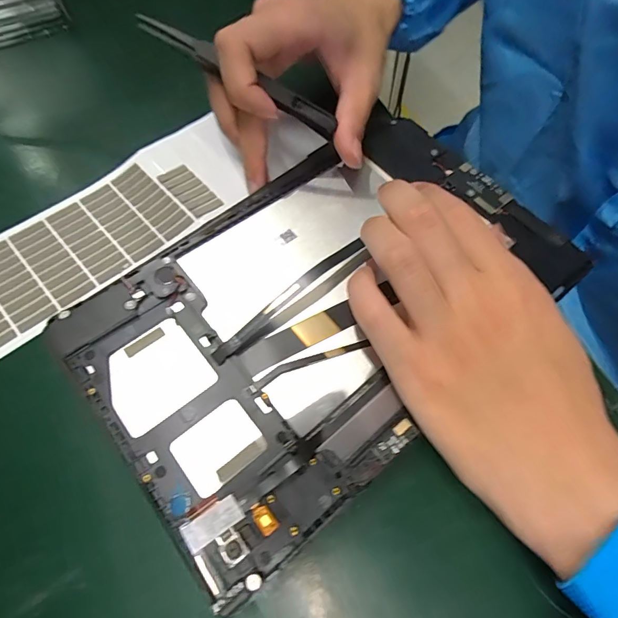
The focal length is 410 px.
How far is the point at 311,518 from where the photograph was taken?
0.160m

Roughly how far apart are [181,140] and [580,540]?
29.2 centimetres

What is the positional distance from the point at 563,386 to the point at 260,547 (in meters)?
0.129

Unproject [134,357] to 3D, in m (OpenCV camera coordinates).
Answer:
(-0.080, 0.022, 0.193)

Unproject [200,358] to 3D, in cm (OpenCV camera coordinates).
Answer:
(-4.9, 2.3, 19.2)

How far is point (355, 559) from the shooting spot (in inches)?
6.65

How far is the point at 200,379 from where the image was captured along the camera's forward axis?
187 mm

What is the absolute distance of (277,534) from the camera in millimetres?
158

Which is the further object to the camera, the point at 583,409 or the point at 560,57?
the point at 560,57

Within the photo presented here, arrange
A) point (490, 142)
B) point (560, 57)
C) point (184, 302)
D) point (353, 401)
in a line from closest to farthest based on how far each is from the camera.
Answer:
point (353, 401) < point (184, 302) < point (560, 57) < point (490, 142)

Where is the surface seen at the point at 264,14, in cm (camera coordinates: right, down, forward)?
(-2.3, -15.0, 20.8)

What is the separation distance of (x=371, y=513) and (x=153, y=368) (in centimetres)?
11.5

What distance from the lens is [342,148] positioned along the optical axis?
0.741ft

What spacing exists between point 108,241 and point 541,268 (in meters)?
0.241

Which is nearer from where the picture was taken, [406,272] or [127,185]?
[406,272]

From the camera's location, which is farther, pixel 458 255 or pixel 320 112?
pixel 320 112

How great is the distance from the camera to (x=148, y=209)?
0.250m

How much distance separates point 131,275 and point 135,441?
8.2cm

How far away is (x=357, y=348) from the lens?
0.195 m

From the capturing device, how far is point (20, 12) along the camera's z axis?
12.47 inches

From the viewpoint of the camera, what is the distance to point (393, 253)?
159 mm

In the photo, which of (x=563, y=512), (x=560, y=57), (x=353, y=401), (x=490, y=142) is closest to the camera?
(x=563, y=512)

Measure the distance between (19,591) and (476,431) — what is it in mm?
184
